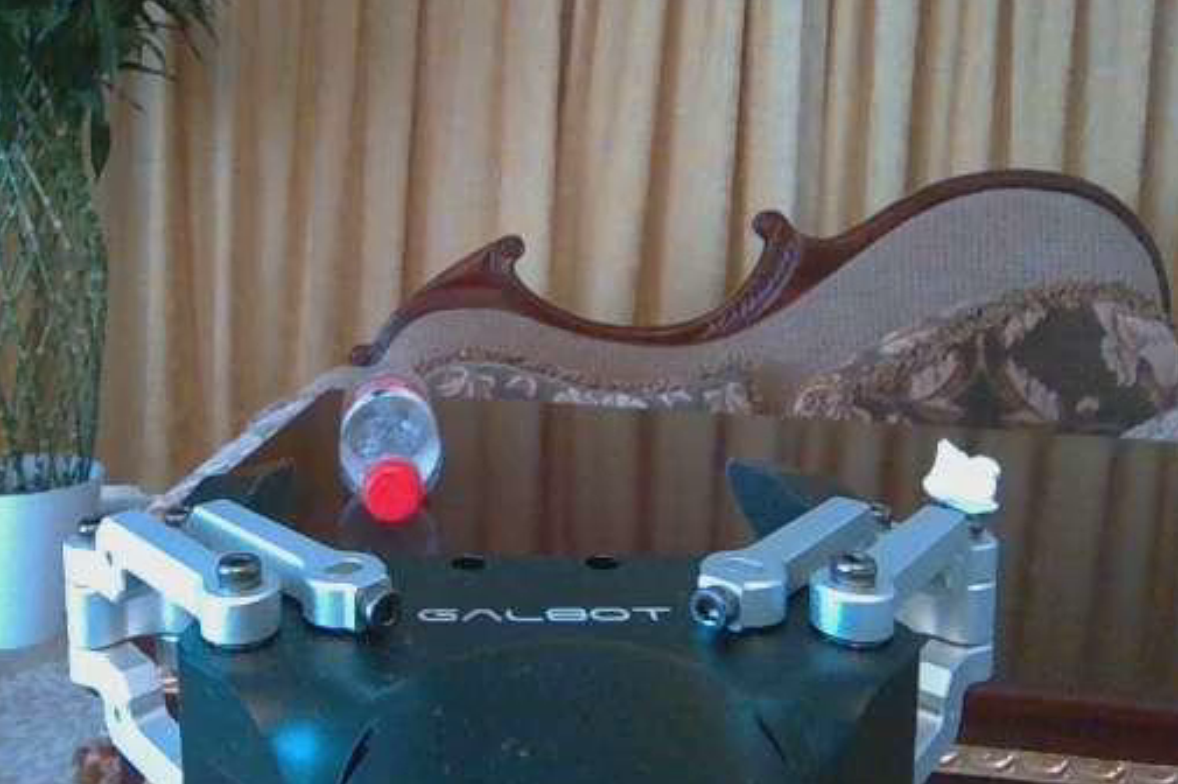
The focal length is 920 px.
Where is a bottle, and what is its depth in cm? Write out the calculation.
Pixel: (388, 428)
Edge pixels: (341, 448), (439, 448)
Span in the image = 439 - 341 = 98 px
Actual span ≈ 5.9 cm
Distance = focal length · actual span / span in the image = 920 · 5.9 / 98 = 55.4 cm
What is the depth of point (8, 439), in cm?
197.9
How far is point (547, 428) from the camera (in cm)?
73.4
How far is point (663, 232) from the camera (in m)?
2.506
